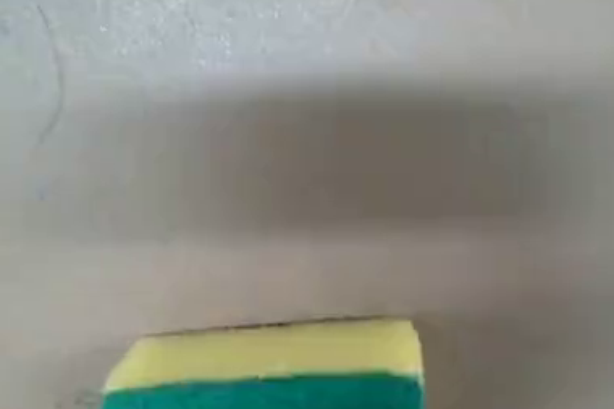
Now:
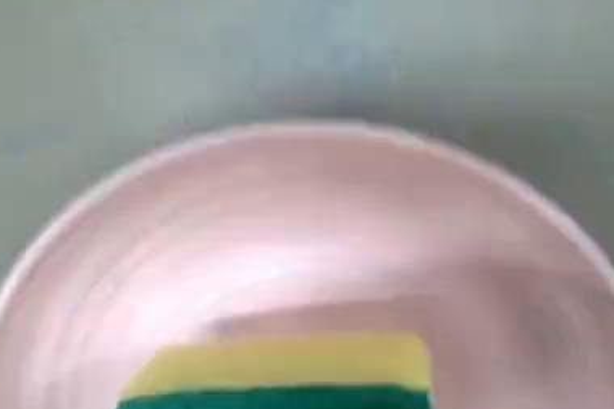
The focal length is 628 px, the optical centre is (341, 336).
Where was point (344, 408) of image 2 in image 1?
moved
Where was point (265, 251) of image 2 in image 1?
out of view
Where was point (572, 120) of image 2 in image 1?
out of view
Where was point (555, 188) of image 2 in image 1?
out of view
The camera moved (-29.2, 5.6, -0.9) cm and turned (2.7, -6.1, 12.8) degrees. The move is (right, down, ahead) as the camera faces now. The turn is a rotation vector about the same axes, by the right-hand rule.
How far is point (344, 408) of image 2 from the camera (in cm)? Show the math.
Match in image 1: it moved, so can't triangulate
Estimated depth ≈ 12.4 cm
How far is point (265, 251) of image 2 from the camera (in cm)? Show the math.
Match in image 1: out of view, so can't triangulate
Estimated depth ≈ 17.8 cm
